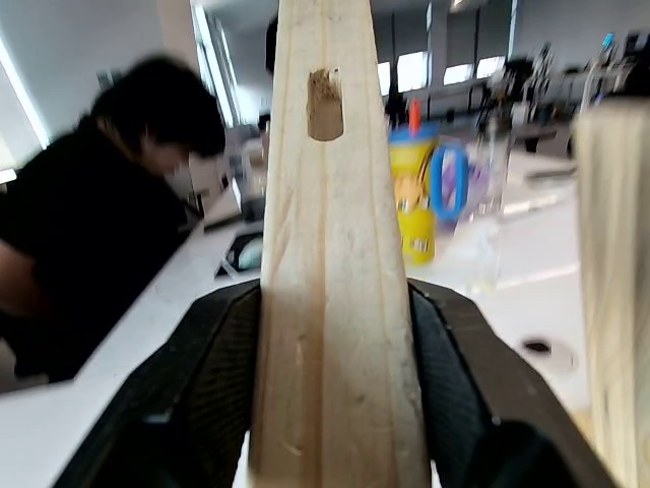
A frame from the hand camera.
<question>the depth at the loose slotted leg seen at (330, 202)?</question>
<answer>It's about 92 mm away.</answer>
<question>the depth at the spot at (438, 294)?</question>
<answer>It's about 73 mm away.</answer>
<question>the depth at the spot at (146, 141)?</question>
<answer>It's about 769 mm away.</answer>
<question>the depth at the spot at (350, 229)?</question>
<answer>It's about 88 mm away.</answer>
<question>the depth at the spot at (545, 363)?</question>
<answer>It's about 320 mm away.</answer>
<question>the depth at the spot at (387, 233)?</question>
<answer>It's about 87 mm away.</answer>
